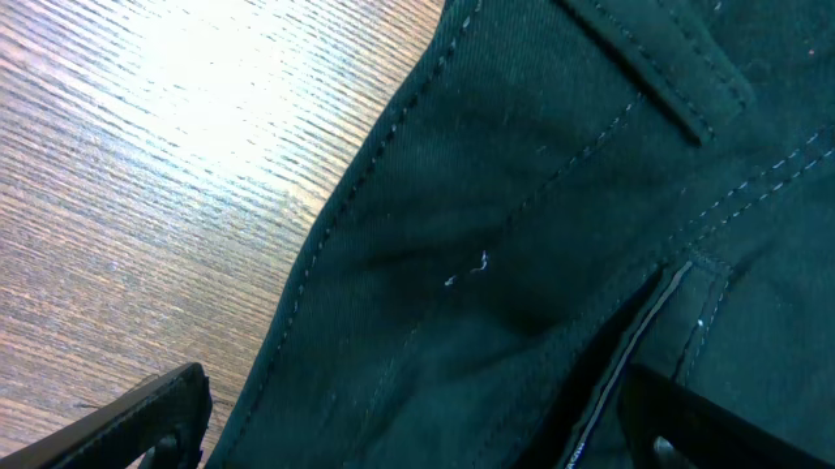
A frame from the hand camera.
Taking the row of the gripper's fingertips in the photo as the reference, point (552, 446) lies below it.
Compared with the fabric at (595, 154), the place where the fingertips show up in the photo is lower.
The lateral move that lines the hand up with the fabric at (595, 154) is 2.5 in to the right.
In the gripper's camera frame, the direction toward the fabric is up.
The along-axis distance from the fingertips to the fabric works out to 2.9 in.
